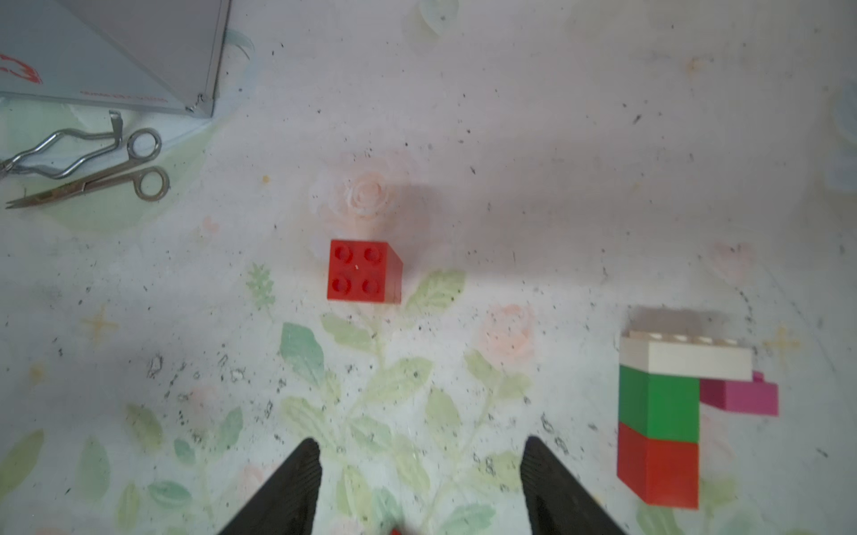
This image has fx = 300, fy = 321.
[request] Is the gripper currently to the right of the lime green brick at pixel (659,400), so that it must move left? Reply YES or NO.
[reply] NO
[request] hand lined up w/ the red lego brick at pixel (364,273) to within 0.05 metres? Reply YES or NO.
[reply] YES
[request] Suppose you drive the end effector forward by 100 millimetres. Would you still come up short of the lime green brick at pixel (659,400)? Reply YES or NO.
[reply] NO
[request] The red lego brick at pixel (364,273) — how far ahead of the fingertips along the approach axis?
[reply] 3.4 inches
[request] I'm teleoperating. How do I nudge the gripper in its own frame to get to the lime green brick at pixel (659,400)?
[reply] 6.0 inches to the right, 2.5 inches down, 3.2 inches forward
